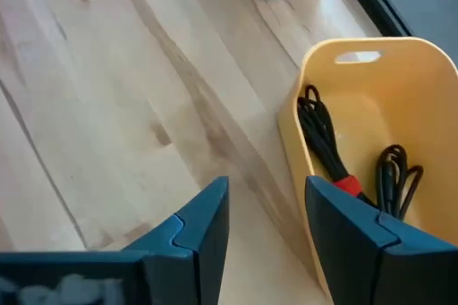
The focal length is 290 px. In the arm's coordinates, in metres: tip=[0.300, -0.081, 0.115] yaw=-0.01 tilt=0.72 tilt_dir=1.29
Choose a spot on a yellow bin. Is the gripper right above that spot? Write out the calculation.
Yellow bin: at (427, 99)
Where the gripper would land: (222, 216)
Offset right in the image ≈ 0.171 m
Offset up in the image ≈ 0.099 m
Image right, in the arm's axes = (cos(yaw), sin(yaw)) = (cos(-0.01), sin(-0.01)) = (1.000, -0.010)
Image up, in the arm's axes = (-sin(yaw), cos(yaw)) = (0.010, 1.000)
Move = offset right × image right + offset up × image up = 0.171 × (1.000, -0.010) + 0.099 × (0.010, 1.000) = (0.172, 0.097) m
New position = tip + move = (0.300, -0.081) + (0.172, 0.097) = (0.472, 0.016) m
Distance to move = √(0.172² + 0.097²) = 0.197 m
Lined up (within 0.02 m)? 0.197 ≥ 0.02, so no
